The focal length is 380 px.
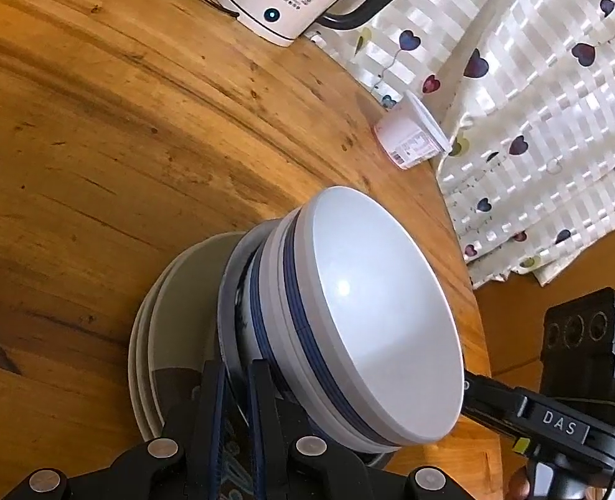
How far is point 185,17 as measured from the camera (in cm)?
34.5

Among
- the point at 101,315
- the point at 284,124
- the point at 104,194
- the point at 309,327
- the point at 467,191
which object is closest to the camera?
the point at 309,327

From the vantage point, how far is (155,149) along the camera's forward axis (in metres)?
0.226

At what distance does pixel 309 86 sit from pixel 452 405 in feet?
1.461

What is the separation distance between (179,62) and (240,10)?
0.210 metres

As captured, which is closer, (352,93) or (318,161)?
(318,161)

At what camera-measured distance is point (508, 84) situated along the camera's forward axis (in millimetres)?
658

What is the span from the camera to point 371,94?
2.470 ft

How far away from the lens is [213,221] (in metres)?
0.237

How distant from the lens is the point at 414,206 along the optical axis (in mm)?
569

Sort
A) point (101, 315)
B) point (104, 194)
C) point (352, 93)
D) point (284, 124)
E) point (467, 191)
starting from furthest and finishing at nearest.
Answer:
point (467, 191)
point (352, 93)
point (284, 124)
point (104, 194)
point (101, 315)

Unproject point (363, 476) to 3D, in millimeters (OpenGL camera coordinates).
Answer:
(13, -45, -67)

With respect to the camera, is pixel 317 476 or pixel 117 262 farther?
pixel 117 262

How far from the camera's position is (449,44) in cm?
68.9

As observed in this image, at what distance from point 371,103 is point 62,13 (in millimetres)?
588

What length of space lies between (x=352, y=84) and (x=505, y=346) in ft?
3.049

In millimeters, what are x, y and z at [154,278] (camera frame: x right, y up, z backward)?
(-79, -14, -186)

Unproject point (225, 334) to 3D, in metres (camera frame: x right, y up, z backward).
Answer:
(-0.028, -0.029, -0.127)

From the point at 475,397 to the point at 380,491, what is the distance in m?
0.138

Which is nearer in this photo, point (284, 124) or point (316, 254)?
point (316, 254)

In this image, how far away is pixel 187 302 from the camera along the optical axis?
15.5 cm

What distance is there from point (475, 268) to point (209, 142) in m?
1.116

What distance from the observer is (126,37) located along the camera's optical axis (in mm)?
258
